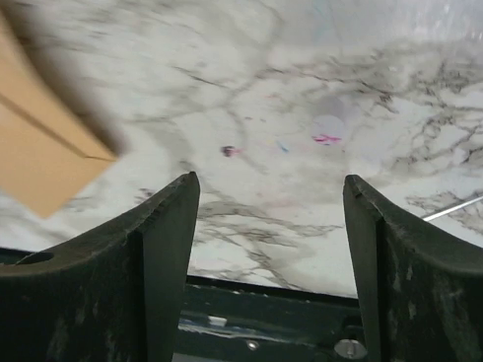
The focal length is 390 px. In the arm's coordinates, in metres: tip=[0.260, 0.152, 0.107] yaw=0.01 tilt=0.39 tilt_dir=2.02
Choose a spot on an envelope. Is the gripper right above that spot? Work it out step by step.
Envelope: pixel (29, 145)
Spot straight below the gripper: (300, 94)
Gap right in the image ≈ -0.193 m
Gap up in the image ≈ -0.048 m
Image right, in the arm's axes = (cos(yaw), sin(yaw)) = (cos(0.01), sin(0.01)) = (1.000, 0.010)
Image up, in the arm's axes = (-sin(yaw), cos(yaw)) = (-0.010, 1.000)
Move = gap right × image right + gap up × image up = -0.193 × (1.000, 0.010) + (-0.048) × (-0.010, 1.000) = (-0.193, -0.050) m
Target = tip + move = (0.260, 0.152) + (-0.193, -0.050) = (0.067, 0.102) m
Length of the move = √((-0.193)² + (-0.050)²) = 0.199 m
Lined up (within 0.02 m)? 0.199 ≥ 0.02, so no
